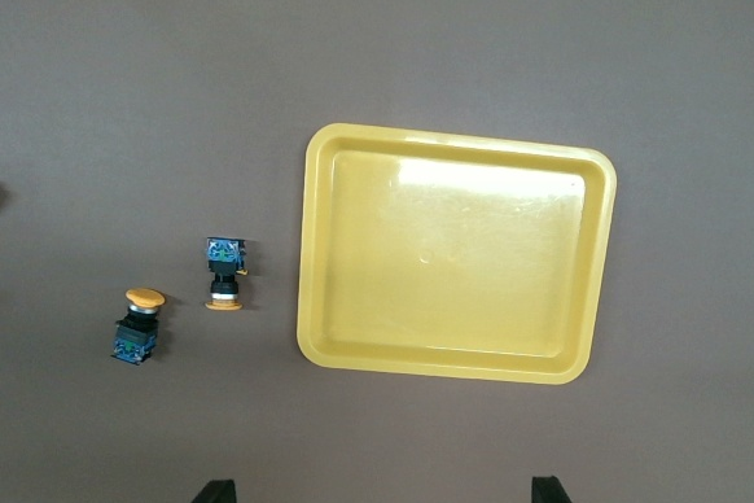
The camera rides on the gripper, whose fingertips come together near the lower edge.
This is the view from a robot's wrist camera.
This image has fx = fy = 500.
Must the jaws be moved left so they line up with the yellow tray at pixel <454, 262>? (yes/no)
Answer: no
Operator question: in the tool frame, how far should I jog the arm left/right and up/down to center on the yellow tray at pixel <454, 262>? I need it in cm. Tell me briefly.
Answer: It's 5.7 centimeters to the right and 5.8 centimeters up.
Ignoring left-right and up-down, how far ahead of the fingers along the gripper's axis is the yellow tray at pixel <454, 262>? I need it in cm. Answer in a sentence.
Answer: The axial distance from the jaws to the yellow tray at pixel <454, 262> is 42.0 centimeters.
